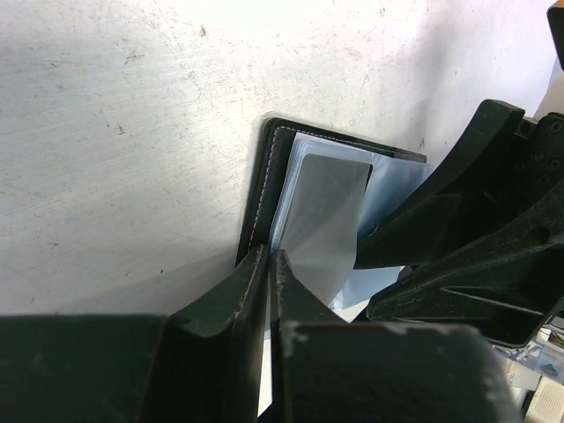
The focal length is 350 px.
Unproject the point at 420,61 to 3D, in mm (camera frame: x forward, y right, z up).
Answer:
(210, 86, 94)

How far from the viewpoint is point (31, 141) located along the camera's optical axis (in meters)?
0.083

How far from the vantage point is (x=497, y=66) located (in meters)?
0.316

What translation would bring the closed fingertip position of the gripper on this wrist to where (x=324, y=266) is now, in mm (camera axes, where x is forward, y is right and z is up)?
(32, 28, -10)

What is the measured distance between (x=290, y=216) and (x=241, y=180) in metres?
0.030

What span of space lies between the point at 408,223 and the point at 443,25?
5.16 inches

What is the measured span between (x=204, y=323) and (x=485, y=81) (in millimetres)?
337

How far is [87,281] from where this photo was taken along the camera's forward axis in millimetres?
103

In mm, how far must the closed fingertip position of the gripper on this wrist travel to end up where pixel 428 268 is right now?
77

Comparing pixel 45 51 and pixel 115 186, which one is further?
pixel 115 186

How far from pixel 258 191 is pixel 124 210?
5.3cm

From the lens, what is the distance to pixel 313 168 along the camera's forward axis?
152mm

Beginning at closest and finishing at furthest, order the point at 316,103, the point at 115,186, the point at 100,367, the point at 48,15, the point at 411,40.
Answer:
the point at 100,367
the point at 48,15
the point at 115,186
the point at 316,103
the point at 411,40

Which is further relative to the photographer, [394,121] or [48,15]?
[394,121]

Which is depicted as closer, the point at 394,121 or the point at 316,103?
the point at 316,103

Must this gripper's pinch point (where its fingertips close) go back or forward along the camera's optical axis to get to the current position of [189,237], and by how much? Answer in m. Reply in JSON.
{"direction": "back", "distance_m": 0.024}

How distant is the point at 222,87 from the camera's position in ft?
0.382

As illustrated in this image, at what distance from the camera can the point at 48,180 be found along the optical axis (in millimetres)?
88

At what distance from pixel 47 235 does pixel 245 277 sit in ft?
0.181

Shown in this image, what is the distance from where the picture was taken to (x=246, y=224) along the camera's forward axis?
14.4 centimetres

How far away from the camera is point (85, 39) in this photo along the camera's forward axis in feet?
0.277

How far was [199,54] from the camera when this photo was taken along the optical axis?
10.7cm

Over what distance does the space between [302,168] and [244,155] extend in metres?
0.028

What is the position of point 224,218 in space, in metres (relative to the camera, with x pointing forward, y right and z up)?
(0.134, -0.022, -0.001)

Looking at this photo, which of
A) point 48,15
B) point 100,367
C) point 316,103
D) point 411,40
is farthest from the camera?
point 411,40

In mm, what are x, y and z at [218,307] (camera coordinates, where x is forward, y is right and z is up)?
(82, -15, -22)

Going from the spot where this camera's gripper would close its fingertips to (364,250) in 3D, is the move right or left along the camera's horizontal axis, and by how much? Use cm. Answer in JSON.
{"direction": "right", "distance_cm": 5.4}
